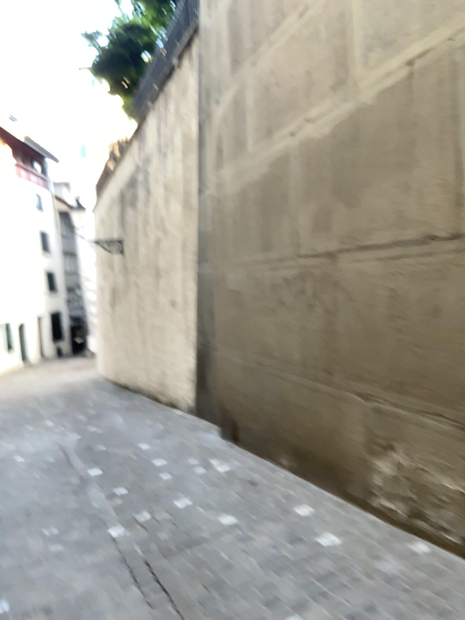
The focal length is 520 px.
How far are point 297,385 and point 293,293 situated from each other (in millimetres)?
760

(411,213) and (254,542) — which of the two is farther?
(254,542)

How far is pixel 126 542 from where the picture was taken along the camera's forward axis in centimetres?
336

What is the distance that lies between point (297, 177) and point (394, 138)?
1.20 meters

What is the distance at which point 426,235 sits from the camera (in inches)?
106

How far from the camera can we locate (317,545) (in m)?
2.91

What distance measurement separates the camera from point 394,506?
3.12m

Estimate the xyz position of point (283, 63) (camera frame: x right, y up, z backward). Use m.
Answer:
(0.41, 1.92, -4.14)

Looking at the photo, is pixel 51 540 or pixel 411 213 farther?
pixel 51 540

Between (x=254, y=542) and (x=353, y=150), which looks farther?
(x=353, y=150)

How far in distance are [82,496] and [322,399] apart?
2255 millimetres

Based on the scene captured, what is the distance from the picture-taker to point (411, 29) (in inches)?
106

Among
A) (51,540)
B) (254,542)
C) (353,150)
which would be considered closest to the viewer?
(254,542)

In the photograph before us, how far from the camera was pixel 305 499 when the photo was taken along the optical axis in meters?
3.67

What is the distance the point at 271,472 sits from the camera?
4465 millimetres

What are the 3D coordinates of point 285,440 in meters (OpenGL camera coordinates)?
(0.48, -1.21, -4.56)

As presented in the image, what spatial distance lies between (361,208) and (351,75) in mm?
833

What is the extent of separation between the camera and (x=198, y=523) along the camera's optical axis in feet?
11.5

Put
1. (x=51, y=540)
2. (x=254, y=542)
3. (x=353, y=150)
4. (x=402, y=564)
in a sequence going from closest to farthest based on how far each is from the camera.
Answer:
(x=402, y=564) → (x=254, y=542) → (x=353, y=150) → (x=51, y=540)

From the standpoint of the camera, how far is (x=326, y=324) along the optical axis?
3762 mm

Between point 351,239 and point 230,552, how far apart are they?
2.05 metres

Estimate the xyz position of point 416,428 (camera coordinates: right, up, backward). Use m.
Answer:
(1.03, -0.70, -2.89)

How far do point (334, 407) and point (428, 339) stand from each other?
1189mm
